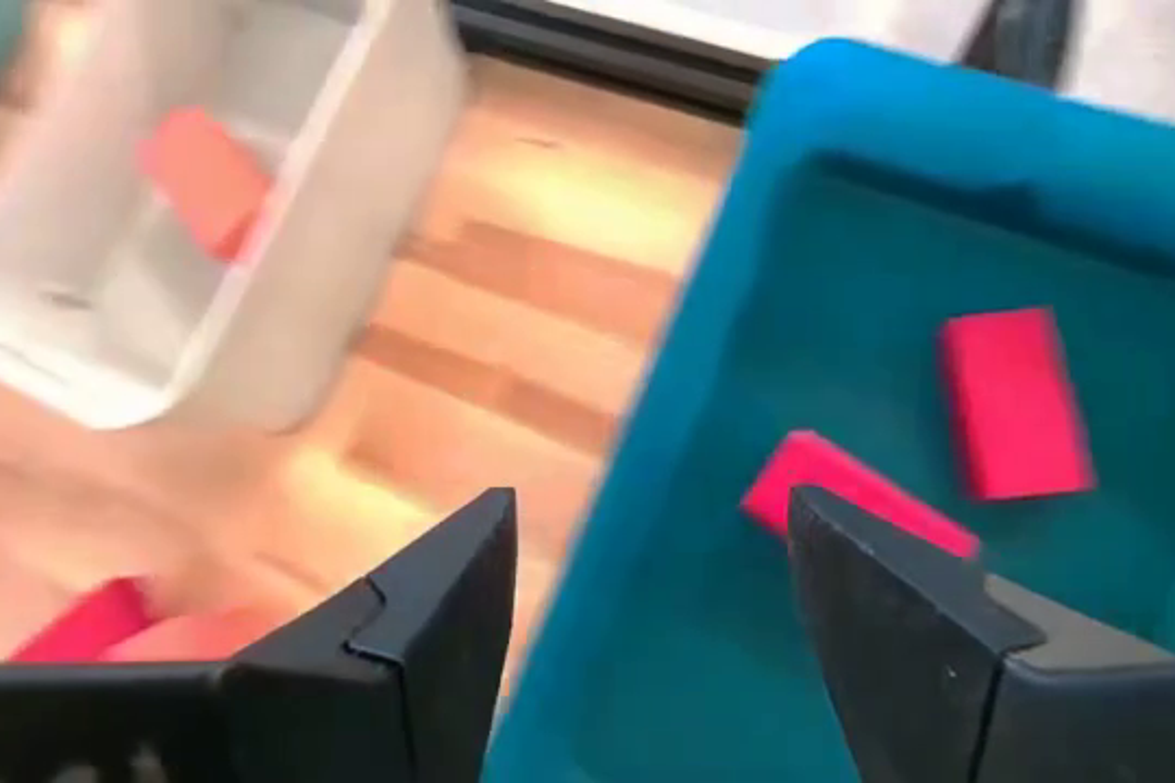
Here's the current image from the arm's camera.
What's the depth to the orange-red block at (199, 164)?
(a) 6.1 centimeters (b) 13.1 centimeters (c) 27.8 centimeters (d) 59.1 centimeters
(c) 27.8 centimeters
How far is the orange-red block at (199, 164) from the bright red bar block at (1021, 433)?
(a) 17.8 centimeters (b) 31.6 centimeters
(b) 31.6 centimeters
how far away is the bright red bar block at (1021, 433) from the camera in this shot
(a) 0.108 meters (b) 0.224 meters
(b) 0.224 meters
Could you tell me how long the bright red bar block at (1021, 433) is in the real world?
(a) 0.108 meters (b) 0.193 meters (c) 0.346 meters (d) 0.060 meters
(d) 0.060 meters
